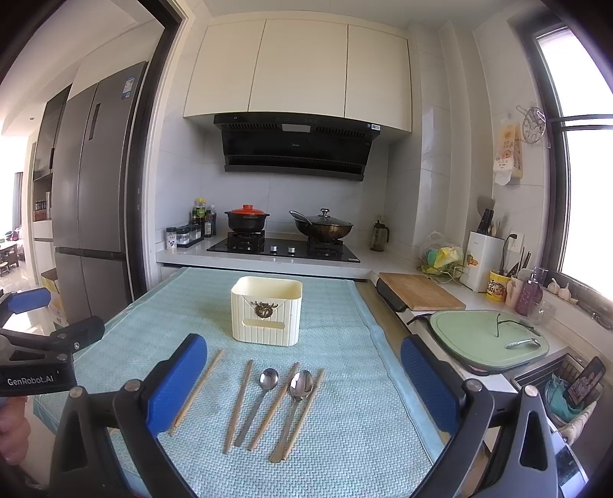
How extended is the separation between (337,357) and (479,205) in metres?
0.971

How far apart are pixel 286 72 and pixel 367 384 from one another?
1393 millimetres

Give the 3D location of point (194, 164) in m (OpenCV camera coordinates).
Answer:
(-0.690, -0.640, 1.294)

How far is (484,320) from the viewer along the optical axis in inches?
21.19

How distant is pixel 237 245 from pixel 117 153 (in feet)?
2.767

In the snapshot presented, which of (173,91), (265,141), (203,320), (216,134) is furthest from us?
(216,134)

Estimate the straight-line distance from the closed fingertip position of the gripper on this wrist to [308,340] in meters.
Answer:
0.471

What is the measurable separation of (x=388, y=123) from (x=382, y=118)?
0.147 feet

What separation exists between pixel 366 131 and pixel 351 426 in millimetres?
1248

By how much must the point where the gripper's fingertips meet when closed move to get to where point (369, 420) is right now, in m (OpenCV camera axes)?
(0.115, 0.232, 0.203)

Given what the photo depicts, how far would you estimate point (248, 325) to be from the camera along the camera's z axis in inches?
20.63

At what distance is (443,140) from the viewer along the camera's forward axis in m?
0.939

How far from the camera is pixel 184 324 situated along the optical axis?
0.569 m

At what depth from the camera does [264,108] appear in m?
1.005

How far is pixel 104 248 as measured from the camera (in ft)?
3.028

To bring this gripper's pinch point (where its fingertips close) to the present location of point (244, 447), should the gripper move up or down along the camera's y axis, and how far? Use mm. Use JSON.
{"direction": "down", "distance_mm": 233}

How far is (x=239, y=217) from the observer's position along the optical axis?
120.0 centimetres

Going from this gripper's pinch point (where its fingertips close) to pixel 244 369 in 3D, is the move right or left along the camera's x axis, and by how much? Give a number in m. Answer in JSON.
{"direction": "left", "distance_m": 0.121}

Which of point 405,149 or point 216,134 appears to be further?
point 216,134

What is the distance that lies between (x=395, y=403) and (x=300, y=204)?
1.343m

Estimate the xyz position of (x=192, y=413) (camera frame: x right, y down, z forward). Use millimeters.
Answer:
(-184, 247, 305)

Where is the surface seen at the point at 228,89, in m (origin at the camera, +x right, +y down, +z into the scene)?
(-0.403, -0.946, 0.963)

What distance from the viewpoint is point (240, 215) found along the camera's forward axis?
1.193 meters

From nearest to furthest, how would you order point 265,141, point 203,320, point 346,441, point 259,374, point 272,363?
point 346,441 < point 259,374 < point 272,363 < point 203,320 < point 265,141

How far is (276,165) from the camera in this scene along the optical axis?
135.8cm

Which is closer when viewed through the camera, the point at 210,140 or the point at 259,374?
the point at 259,374

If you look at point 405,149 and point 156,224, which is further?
point 405,149
